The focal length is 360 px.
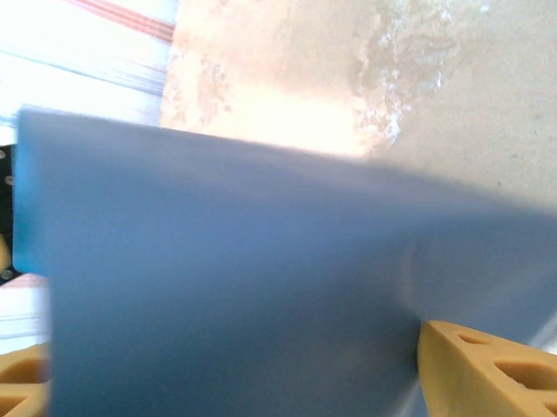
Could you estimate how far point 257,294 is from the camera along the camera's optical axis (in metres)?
0.07

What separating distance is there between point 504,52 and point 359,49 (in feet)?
0.39

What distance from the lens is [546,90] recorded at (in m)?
0.19

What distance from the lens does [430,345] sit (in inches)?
3.41

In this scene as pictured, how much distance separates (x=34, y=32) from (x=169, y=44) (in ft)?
0.73

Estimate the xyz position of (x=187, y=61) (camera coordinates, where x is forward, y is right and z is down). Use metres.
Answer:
(0.592, -0.151, -0.244)

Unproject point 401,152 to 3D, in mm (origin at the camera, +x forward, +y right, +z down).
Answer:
(257, 89, -41)

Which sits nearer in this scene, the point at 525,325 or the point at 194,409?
the point at 194,409

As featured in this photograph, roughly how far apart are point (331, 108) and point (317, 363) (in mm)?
272

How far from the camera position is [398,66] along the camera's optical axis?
264mm

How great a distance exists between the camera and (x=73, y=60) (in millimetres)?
624

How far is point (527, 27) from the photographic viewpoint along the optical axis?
19.8 centimetres

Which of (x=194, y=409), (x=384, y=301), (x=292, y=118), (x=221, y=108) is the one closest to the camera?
(x=194, y=409)

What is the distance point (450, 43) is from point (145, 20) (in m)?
0.62

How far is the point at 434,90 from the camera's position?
240 millimetres

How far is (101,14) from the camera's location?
626 mm

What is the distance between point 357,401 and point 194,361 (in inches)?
1.92

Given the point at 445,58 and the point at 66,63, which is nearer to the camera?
the point at 445,58

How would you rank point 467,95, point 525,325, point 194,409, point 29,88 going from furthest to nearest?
1. point 29,88
2. point 467,95
3. point 525,325
4. point 194,409

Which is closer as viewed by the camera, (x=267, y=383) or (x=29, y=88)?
(x=267, y=383)

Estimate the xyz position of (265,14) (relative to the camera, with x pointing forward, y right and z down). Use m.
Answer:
(0.414, -0.015, -0.226)

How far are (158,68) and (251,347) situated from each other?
0.74 m

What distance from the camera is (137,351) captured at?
57mm
